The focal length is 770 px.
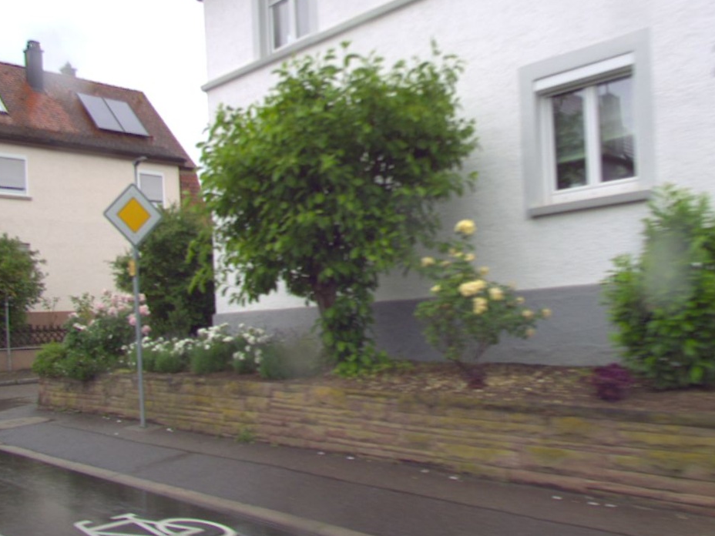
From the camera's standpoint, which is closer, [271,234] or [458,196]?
[271,234]

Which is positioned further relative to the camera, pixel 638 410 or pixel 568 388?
pixel 568 388

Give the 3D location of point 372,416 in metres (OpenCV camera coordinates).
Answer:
(0.14, 1.37, 7.23)

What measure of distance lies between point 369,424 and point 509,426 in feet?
5.30

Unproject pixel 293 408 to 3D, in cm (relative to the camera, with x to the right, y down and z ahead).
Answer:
(-67, 145, 808)

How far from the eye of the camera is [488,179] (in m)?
8.99

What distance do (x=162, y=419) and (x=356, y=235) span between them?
149 inches

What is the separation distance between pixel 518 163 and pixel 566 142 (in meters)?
0.58

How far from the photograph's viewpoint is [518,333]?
7333 mm

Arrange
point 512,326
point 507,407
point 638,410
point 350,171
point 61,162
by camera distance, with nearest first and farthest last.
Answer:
point 638,410
point 507,407
point 512,326
point 350,171
point 61,162

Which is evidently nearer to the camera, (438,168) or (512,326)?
(512,326)

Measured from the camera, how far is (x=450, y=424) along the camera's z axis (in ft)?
21.6

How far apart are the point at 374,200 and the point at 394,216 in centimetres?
29

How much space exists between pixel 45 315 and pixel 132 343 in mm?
15728

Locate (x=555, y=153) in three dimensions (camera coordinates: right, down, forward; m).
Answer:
(2.20, -1.23, 8.57)

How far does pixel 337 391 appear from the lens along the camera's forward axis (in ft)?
25.1

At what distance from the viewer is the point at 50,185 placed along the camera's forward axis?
26.0 meters

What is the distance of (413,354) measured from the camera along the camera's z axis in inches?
380

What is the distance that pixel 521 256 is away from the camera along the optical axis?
859 cm

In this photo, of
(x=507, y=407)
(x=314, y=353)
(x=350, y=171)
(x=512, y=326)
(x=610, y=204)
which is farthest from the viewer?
(x=314, y=353)

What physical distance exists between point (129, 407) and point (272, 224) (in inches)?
144

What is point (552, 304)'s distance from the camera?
8.27 metres

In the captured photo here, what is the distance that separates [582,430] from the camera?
18.7 ft
